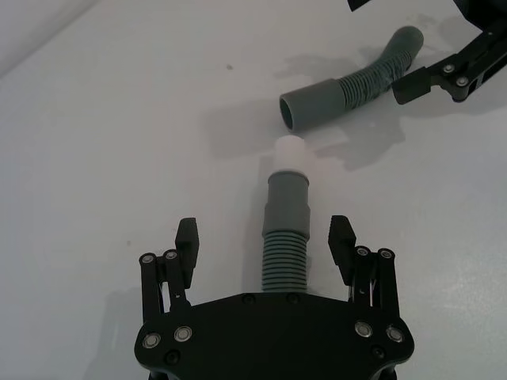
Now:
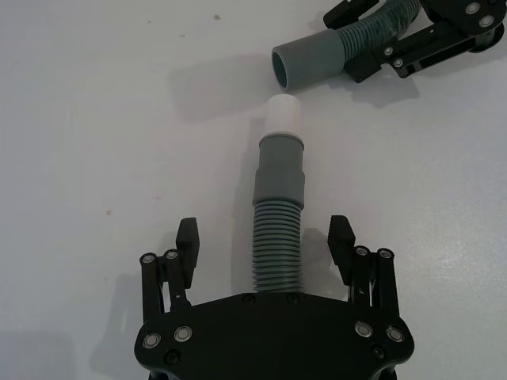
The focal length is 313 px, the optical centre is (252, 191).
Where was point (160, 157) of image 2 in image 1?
[178, 193]
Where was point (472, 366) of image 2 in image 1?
out of view
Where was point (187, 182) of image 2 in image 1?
[202, 215]
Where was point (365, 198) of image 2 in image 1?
[369, 230]
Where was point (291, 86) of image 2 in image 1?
[296, 128]
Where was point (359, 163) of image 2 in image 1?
[362, 198]
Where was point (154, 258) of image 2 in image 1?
on the gripper
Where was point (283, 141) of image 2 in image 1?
[289, 177]
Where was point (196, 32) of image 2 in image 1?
[212, 82]
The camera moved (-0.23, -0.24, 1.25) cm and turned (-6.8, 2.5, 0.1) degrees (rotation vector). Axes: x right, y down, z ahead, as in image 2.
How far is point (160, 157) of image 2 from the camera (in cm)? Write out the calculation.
In image 1: (178, 193)
Lens distortion: small
Without the rotation = (178, 193) rotated by (6.8, -2.5, -0.1) degrees = (163, 156)
Shift in x = 163 - 160 = 3 px, too small to triangulate
Depth by eye: about 14.6 cm
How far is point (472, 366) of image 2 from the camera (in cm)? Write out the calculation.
In image 1: out of view, so can't triangulate
Depth by eye: about 12.9 cm
